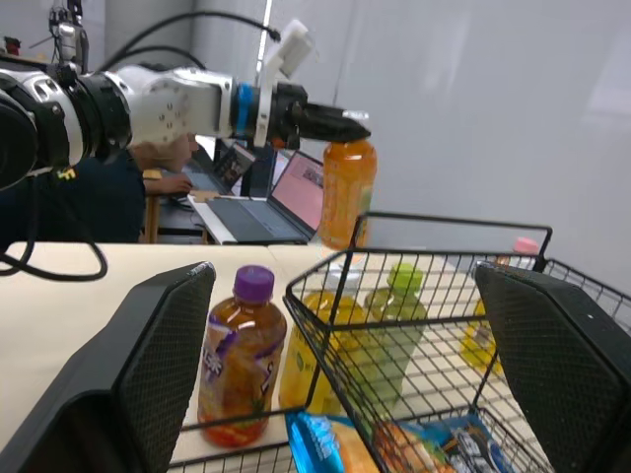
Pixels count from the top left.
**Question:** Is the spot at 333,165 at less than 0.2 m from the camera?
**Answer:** No.

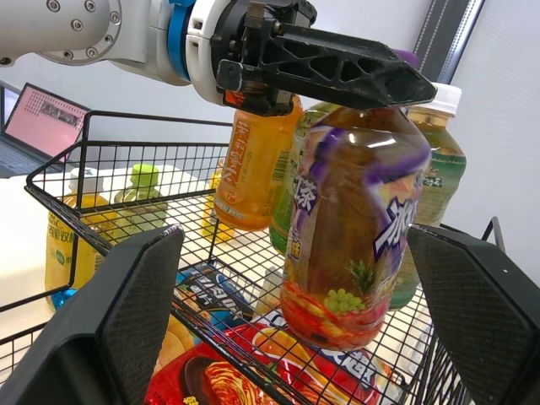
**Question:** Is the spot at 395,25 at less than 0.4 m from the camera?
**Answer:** No.

